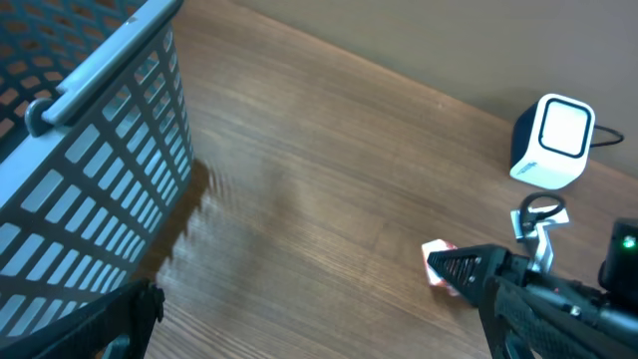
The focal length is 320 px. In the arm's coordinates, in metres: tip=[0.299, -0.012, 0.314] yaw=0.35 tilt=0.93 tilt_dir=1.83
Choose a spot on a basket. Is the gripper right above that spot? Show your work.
Basket: pixel (96, 149)
Going straight down, the gripper lands at: (282, 331)
Gap right in the picture ≈ -0.140 m
Gap up in the picture ≈ 0.104 m
Picture right, in the arm's axes = (cos(yaw), sin(yaw)) = (cos(0.35), sin(0.35)) = (0.939, 0.343)
Picture up, in the arm's axes = (-sin(yaw), cos(yaw)) = (-0.343, 0.939)
Move = gap right × picture right + gap up × picture up = -0.140 × (0.939, 0.343) + 0.104 × (-0.343, 0.939) = (-0.167, 0.050) m
Goal = tip + move = (0.299, -0.012) + (-0.167, 0.050) = (0.132, 0.038) m
Distance to move = √((-0.167)² + 0.050²) = 0.174 m
Lined up (within 0.02 m)? 0.174 ≥ 0.02, so no
